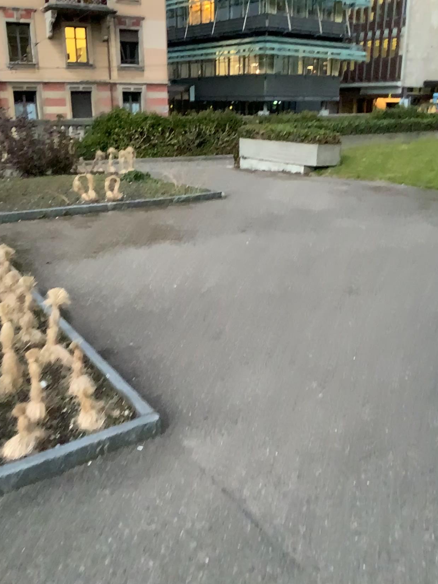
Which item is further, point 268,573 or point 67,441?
point 67,441

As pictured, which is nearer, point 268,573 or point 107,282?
point 268,573

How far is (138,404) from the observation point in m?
2.68

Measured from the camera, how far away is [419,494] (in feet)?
6.91

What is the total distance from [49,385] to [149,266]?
2.20m

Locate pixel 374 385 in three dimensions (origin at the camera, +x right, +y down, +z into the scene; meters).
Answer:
(0.80, 0.49, 2.90)

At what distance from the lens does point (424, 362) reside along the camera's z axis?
3140 mm

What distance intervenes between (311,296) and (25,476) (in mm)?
2499

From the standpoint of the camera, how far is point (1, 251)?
152 inches

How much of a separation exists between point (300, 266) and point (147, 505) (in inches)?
119

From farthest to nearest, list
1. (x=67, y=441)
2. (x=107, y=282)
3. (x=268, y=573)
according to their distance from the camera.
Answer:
(x=107, y=282), (x=67, y=441), (x=268, y=573)

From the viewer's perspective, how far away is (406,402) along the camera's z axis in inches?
108

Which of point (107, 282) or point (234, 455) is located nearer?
point (234, 455)

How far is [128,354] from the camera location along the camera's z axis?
3307 millimetres

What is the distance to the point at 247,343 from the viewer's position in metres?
3.44

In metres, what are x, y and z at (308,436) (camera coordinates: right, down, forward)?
(0.40, 0.64, 2.49)

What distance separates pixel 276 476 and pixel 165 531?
19.8 inches

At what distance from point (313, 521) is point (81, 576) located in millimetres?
809

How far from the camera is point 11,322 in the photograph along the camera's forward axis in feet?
11.0

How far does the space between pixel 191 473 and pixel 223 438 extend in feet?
0.86

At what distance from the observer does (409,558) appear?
1.82m

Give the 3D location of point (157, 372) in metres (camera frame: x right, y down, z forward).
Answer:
(-0.34, 0.44, 3.09)

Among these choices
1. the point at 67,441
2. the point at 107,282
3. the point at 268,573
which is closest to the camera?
the point at 268,573
